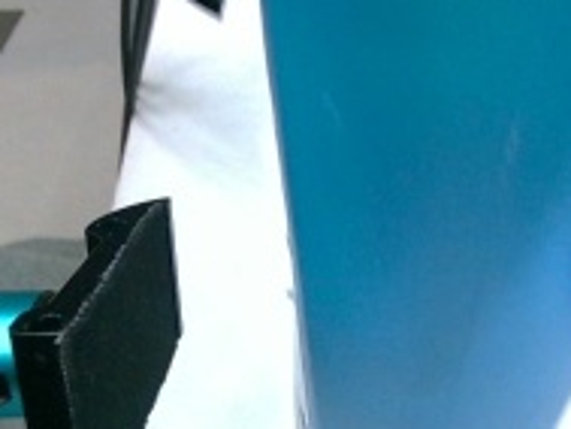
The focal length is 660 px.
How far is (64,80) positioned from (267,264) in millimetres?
1264

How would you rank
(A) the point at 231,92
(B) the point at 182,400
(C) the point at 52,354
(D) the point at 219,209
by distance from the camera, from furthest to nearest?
(A) the point at 231,92 → (D) the point at 219,209 → (B) the point at 182,400 → (C) the point at 52,354

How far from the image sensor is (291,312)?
26.3 centimetres

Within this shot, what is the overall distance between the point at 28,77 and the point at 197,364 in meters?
1.332

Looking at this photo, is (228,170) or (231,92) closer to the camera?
(228,170)

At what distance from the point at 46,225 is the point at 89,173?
12.9cm

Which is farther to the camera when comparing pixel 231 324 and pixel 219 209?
pixel 219 209

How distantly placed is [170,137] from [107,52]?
1.225m

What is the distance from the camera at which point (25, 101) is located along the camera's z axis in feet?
4.528

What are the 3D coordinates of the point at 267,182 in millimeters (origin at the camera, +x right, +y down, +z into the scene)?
(-8, -15, 311)

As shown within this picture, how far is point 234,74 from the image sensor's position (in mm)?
365

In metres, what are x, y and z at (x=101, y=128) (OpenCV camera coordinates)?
(-0.359, -0.170, 1.309)

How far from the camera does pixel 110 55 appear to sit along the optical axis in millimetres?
1458

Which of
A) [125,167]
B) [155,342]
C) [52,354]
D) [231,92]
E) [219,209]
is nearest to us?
[52,354]

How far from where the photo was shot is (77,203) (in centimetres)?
118.0

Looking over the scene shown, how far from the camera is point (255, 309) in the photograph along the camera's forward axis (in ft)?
0.871

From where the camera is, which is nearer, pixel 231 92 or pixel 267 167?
pixel 267 167

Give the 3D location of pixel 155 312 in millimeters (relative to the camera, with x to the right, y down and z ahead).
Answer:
(-18, 14, 96)

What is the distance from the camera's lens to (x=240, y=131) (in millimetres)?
335

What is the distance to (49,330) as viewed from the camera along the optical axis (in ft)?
0.229

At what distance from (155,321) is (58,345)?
0.028 meters

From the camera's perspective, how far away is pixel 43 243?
0.413m

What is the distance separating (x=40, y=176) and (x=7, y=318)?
48.52 inches
